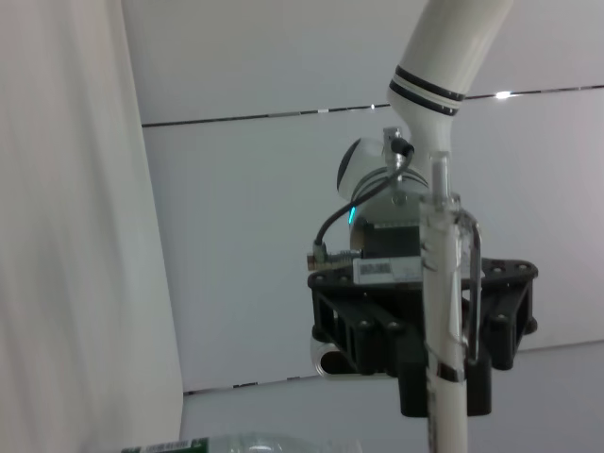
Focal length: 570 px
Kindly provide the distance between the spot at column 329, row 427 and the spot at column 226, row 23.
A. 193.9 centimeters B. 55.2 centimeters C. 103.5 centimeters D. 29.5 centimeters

B.

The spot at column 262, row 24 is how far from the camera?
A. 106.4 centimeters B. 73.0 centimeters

B.

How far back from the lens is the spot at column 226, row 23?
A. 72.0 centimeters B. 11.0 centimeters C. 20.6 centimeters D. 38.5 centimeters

A.

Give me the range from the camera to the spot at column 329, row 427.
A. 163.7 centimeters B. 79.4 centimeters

B.

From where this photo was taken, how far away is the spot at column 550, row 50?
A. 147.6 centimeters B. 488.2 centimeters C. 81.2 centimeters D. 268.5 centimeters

C.

